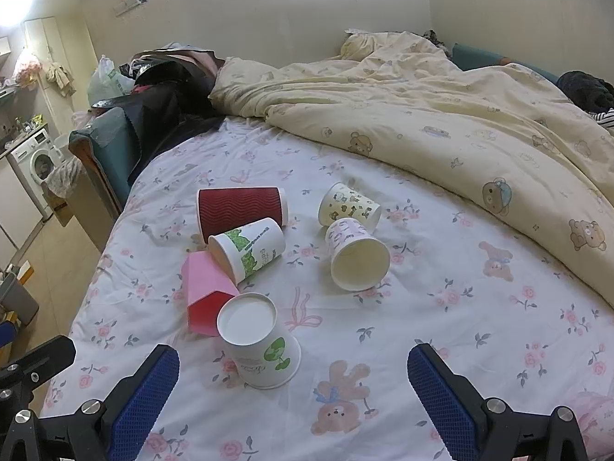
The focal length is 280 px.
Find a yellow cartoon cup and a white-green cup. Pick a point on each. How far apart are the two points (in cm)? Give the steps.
Yellow cartoon cup: pixel (347, 204), depth ~ 36.6 cm
White-green cup: pixel (249, 248), depth ~ 33.1 cm
Offset in the image plane ~ 13.8 cm
Depth offset = 36.6 - 33.1 = 3.5 cm
Distance = sqrt(offset in the image plane**2 + depth offset**2) = sqrt(13.8**2 + 3.5**2) = 14.2 cm
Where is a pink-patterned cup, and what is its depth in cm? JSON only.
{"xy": [357, 257], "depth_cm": 30.2}
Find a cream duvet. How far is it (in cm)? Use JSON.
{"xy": [465, 130], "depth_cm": 44.1}
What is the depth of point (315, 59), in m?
1.32
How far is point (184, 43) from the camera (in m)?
1.17
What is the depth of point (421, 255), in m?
0.34
